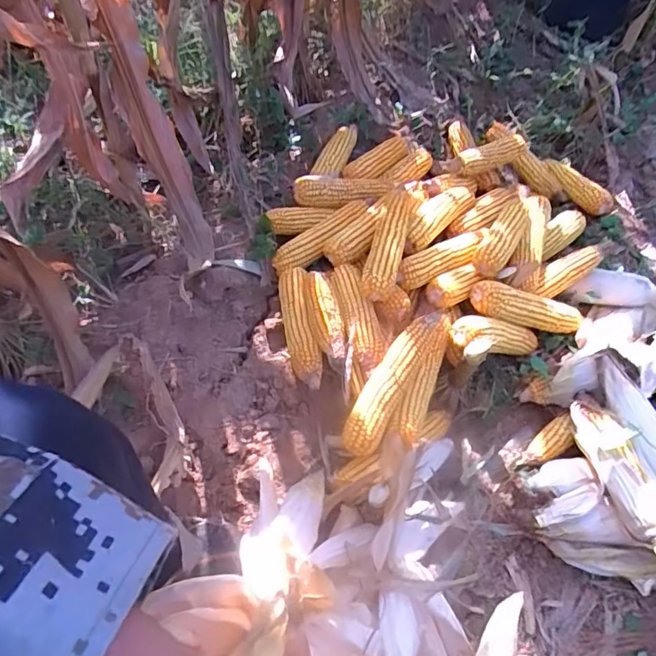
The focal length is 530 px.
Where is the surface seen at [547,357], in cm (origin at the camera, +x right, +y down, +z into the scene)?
(37.7, 5.0, 91.8)

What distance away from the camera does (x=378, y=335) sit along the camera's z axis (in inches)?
33.05

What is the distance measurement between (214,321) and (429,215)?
41.6 cm

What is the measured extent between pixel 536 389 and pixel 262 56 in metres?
0.837

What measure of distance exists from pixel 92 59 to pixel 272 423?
23.27 inches

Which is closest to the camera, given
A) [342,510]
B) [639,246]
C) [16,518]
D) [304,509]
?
[16,518]

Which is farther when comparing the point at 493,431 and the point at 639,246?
the point at 639,246

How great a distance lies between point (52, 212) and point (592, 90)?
1.184 m

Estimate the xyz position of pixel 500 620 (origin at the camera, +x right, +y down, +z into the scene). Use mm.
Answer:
(204, 345, 630)

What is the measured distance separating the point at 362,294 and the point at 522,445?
13.62 inches

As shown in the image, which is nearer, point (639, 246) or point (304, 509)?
point (304, 509)

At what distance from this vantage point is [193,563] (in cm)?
56.7

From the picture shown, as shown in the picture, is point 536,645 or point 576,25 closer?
point 536,645

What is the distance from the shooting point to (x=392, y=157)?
1079mm

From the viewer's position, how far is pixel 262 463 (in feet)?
2.482

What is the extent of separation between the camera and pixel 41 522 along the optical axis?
0.228m

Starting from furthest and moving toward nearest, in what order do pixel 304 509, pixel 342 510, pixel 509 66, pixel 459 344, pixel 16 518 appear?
pixel 509 66
pixel 459 344
pixel 342 510
pixel 304 509
pixel 16 518

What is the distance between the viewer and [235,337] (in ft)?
2.911

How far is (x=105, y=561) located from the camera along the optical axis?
22.9cm

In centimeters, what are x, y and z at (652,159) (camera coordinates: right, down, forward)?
(75.0, -39.0, 123.3)

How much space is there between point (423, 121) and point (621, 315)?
53.7 cm

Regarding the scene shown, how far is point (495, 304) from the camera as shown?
2.814 feet

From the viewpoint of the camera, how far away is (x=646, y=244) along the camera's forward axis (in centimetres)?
108.6
